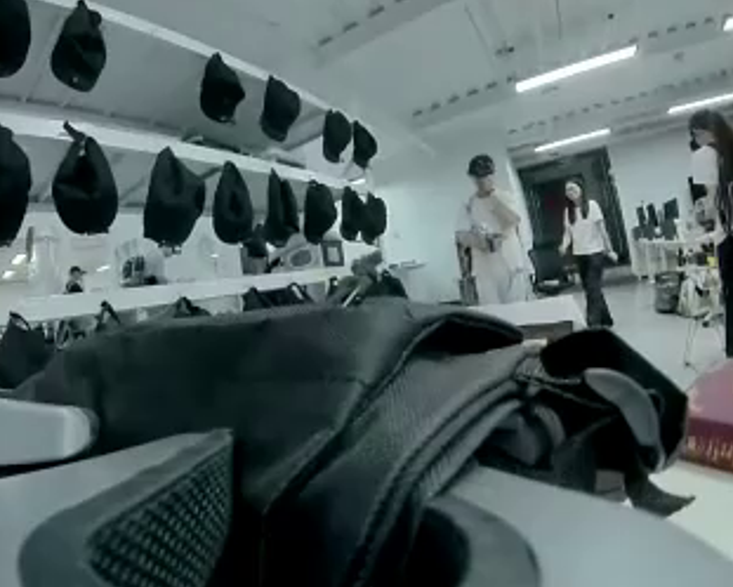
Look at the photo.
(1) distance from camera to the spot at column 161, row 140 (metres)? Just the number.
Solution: 0.825
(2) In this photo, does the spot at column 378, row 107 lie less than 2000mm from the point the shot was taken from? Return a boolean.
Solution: false
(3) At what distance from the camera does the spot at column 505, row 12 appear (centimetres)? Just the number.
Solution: 247.5
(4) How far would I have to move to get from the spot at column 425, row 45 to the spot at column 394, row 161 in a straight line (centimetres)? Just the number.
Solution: 216.6
